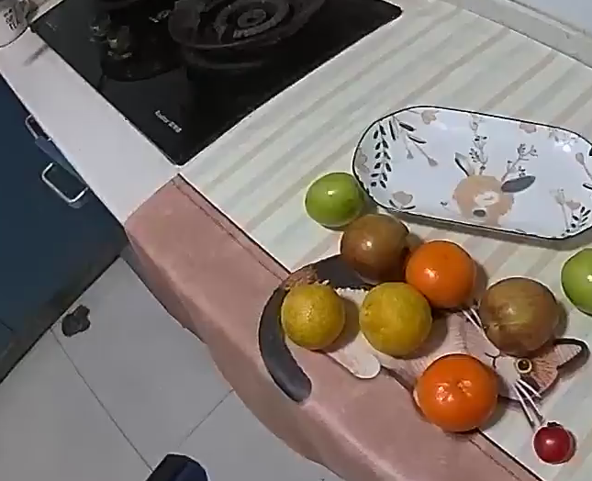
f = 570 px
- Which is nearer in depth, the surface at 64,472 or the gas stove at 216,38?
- The gas stove at 216,38
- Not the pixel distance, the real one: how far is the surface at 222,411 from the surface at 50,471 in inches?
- 21.8 inches
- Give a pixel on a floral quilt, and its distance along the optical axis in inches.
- Not in frame
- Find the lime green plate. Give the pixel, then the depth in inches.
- No lime green plate in view
